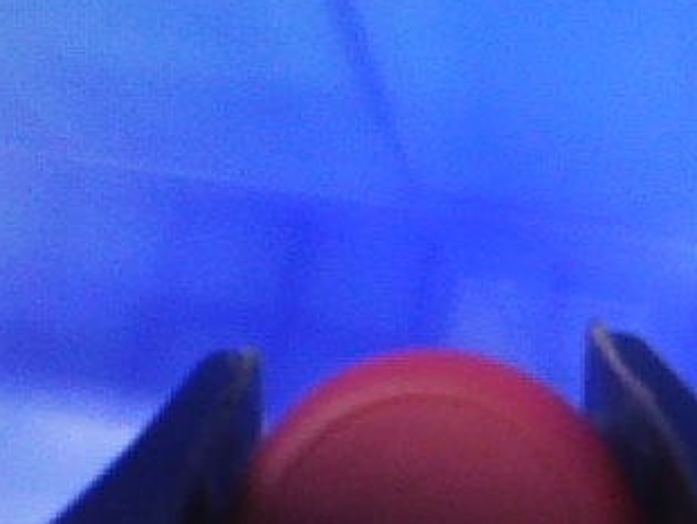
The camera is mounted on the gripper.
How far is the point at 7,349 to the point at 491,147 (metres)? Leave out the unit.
0.091
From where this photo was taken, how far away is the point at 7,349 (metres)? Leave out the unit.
0.193
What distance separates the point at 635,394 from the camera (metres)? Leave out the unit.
0.100
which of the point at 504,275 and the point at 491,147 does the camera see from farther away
point at 504,275
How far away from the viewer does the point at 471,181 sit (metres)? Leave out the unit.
0.171
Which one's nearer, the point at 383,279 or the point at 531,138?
point at 531,138
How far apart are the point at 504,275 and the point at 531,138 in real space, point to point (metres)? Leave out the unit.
0.037
